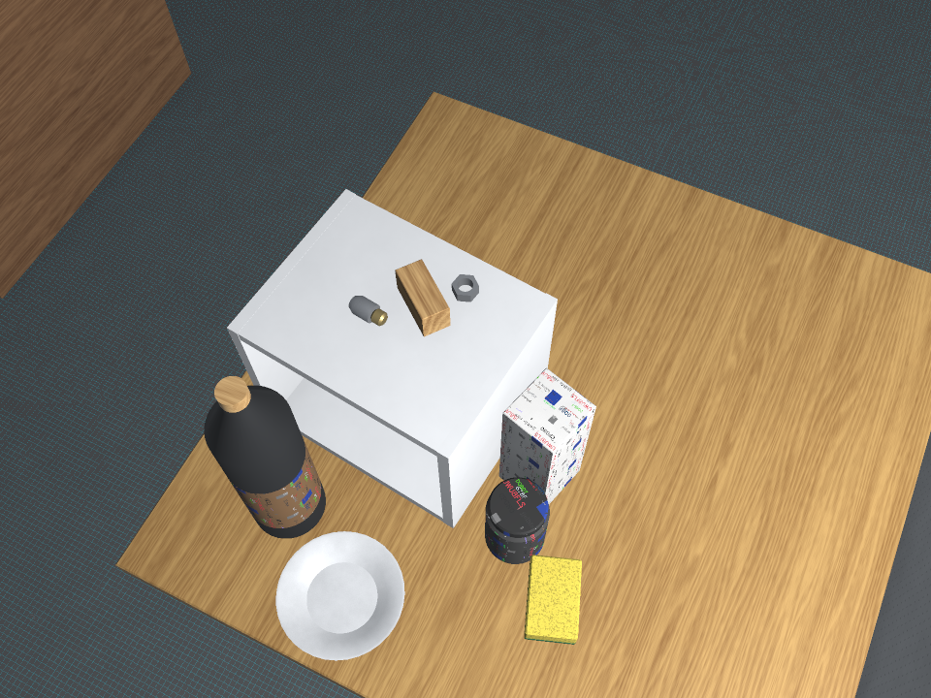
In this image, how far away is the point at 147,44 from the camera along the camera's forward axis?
2.109 metres

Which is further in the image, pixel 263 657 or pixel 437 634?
pixel 263 657

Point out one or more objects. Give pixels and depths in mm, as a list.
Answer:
- plug (368, 310): 992 mm
- nut (465, 281): 1025 mm

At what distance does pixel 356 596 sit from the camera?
1089mm

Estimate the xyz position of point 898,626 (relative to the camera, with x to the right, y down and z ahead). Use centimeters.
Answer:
(45.1, 28.9, 99.3)

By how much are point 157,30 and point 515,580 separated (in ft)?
5.232

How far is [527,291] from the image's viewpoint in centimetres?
102.6

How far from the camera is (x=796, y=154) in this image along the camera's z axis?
216.7cm

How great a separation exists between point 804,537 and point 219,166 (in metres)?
1.555

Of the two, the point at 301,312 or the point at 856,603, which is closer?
the point at 301,312

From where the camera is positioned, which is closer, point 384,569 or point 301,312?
point 301,312

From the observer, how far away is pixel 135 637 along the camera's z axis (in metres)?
1.672

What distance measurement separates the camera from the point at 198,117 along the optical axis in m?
2.237

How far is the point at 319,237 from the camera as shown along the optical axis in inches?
41.79

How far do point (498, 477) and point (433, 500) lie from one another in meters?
0.087

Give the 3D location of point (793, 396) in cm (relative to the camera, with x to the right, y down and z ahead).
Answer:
(41.6, 6.0, 120.8)

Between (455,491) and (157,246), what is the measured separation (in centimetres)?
127.6

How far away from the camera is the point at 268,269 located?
2.035 meters
